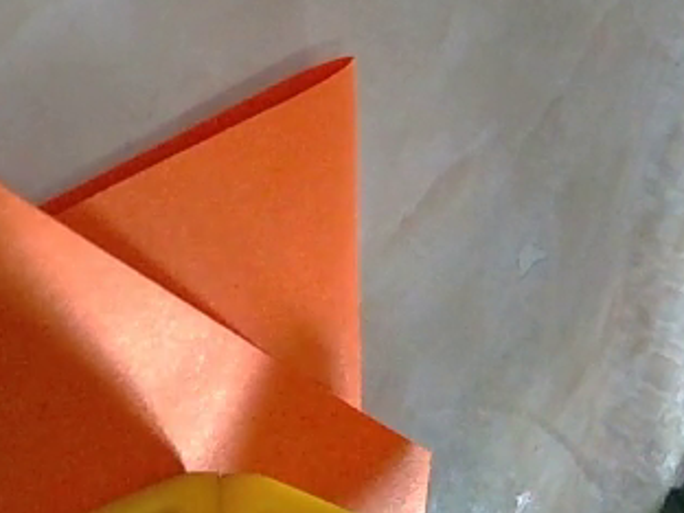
the spot at 329,507 → the spot at 621,277 length (inches) ... 7
the spot at 621,277 camera range (inches) ... 9
the spot at 106,487 depth estimate (inches) ... 3
farther item, the spot at 152,80 vs the spot at 446,82 ... spot at 446,82
the spot at 329,507 range from camera (inches) ... 3
closest between the spot at 461,301 and the spot at 198,47 ... spot at 198,47
